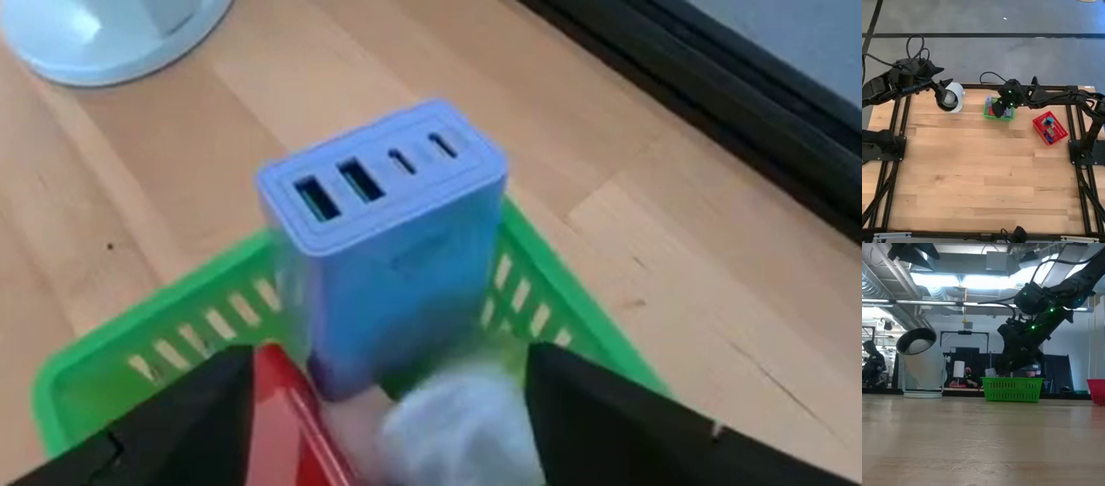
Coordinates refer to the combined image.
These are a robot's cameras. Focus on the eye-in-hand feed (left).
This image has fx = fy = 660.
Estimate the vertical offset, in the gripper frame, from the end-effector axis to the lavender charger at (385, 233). You need 0.018 metres up.
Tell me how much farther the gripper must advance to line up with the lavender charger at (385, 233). 0.020 metres in the pointing direction.
